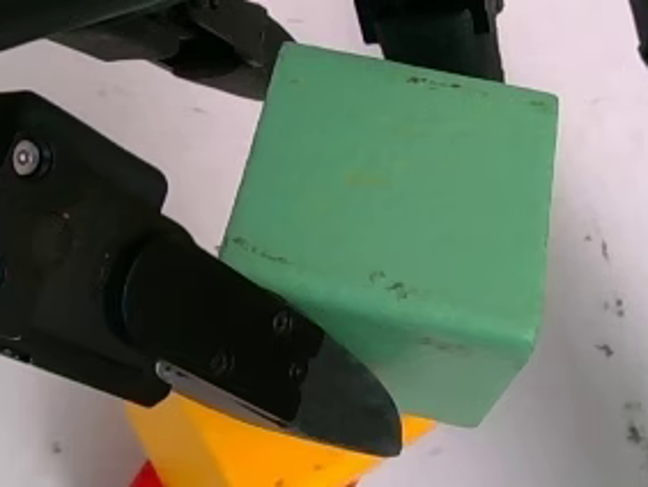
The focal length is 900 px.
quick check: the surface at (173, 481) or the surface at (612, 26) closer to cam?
The closer one is the surface at (173, 481).
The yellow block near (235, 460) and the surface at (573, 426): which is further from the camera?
The surface at (573, 426) is deeper.
